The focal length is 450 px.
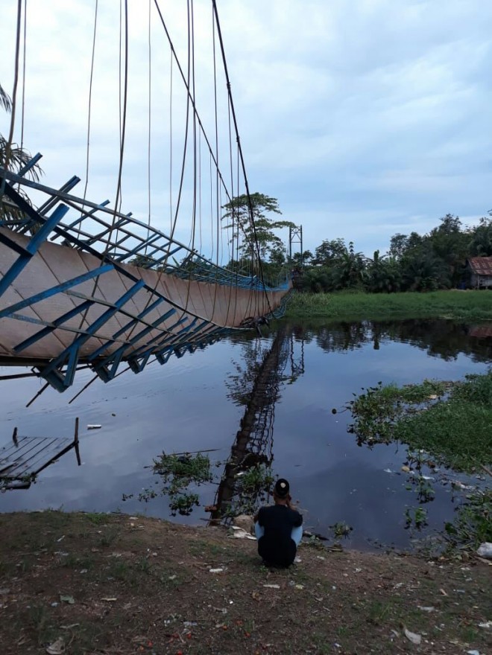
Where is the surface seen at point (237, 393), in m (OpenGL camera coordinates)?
(-0.23, -1.76, -11.97)

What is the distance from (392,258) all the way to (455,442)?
32841mm

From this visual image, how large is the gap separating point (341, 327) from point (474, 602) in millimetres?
22327

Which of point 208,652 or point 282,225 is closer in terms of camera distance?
point 208,652

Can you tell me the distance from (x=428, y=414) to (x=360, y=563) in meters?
5.24

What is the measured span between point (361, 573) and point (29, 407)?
8.86 metres

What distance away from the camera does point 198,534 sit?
486 cm

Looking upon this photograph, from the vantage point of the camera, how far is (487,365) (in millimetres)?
14195

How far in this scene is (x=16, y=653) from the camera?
98.7 inches

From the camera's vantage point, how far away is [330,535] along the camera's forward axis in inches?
203

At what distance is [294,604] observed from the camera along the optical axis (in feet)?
10.3

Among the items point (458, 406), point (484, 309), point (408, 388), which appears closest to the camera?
point (458, 406)

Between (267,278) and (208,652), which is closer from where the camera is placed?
(208,652)

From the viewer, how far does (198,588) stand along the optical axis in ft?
11.0

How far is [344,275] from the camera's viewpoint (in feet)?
121

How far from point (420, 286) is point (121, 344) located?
35884 mm

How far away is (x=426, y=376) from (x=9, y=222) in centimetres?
1192

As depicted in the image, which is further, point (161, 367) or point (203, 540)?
point (161, 367)

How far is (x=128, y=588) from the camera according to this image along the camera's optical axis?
10.9 feet

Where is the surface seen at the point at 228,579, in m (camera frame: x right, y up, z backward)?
(-0.14, -1.98, -3.51)

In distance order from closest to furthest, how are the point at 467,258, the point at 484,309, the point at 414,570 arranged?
the point at 414,570, the point at 484,309, the point at 467,258

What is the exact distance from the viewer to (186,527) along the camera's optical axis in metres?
5.18

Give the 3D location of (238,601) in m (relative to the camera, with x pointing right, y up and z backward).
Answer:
(-0.05, -1.95, -3.18)
